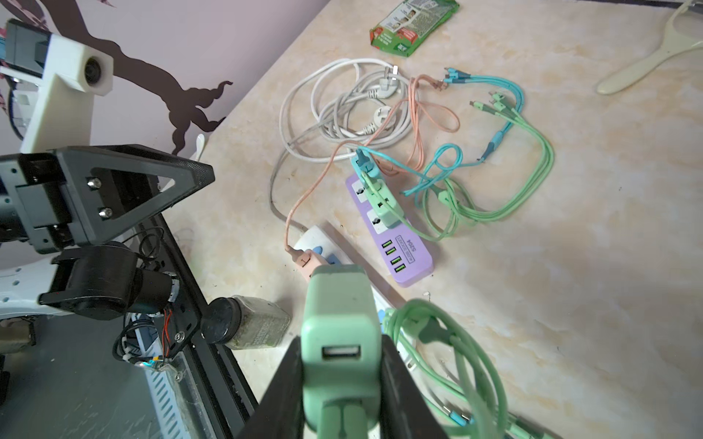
Query: What's the distance to the plug at 341,323 from the camera position?
Result: 7.7 centimeters.
Query: Please determine how far apart the plug at 341,323 and the point at 66,264 are.
Result: 43.0 centimeters.
Query: Estimate the camera's range to the point at 66,264.
Result: 31.8 centimeters.
Query: Please compute the straight-line distance between the point at 325,50 and the point at 361,102.
Result: 20.1 centimeters.
Query: From the camera, how far is the point at 54,241?
Result: 17.1 centimeters.
Query: Please determine how far apart the point at 350,101 and the point at 280,306 are.
Result: 33.9 centimeters.
